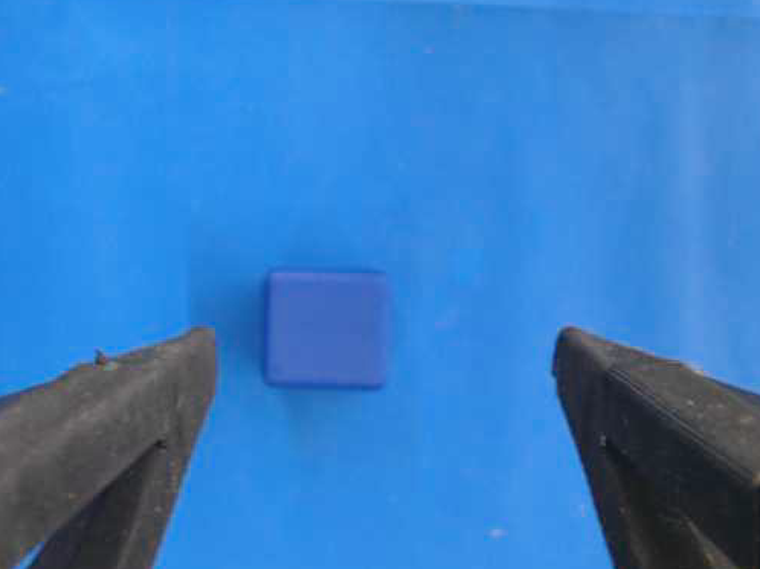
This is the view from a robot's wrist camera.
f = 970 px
Q: open gripper how much for the blue block at x=325, y=328? A rough figure will do.
A: Something like 4 cm.
Q: What's the depth of the blue block at x=325, y=328 in this frame? A rough figure will do.
A: 30 cm, roughly.
